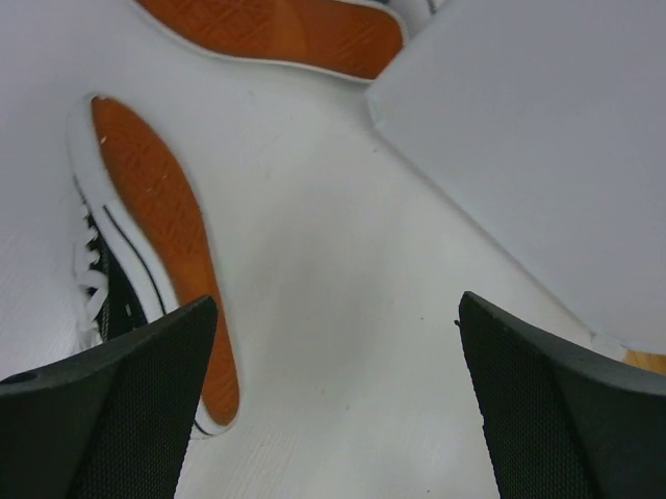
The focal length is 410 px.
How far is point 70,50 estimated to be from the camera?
0.32 meters

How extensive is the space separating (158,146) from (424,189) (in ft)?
0.83

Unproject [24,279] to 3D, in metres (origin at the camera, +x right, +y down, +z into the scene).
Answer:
(-0.227, 0.020, 0.291)

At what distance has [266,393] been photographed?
1.120ft

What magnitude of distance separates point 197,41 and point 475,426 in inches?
17.36

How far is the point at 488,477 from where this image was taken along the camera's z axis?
405 mm

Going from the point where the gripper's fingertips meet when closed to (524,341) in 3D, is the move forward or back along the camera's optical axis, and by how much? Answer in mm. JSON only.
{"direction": "back", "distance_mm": 52}

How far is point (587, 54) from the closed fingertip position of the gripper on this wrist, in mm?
204

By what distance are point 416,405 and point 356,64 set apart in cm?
32.6

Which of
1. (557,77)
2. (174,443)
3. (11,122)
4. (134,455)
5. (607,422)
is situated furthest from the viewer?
(11,122)

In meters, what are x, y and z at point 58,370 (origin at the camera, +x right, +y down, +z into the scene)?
(-0.057, 0.024, 0.082)

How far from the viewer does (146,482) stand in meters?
0.10

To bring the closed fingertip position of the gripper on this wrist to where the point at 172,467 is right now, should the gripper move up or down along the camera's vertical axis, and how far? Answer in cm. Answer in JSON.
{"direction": "down", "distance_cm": 4.1}

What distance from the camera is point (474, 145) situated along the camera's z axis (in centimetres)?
32.9

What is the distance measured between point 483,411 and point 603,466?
0.186ft

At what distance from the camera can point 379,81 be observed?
0.34 m

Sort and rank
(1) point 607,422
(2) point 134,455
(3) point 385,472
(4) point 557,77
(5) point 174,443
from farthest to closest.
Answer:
(3) point 385,472
(4) point 557,77
(5) point 174,443
(2) point 134,455
(1) point 607,422

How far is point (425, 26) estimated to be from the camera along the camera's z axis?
27.1 centimetres

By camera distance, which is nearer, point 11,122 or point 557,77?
point 557,77

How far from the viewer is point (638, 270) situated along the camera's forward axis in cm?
33.1

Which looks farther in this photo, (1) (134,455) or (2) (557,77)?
(2) (557,77)

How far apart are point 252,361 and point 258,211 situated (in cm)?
12.8

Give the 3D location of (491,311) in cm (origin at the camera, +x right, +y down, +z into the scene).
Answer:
(4.6, 1.8, 12.1)

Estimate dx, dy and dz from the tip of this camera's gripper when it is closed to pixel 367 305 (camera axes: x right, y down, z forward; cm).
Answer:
(2.9, 3.2, 23.3)

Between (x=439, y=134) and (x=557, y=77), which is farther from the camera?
(x=439, y=134)

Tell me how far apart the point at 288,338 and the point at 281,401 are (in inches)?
2.09

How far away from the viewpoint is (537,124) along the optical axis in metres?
0.28
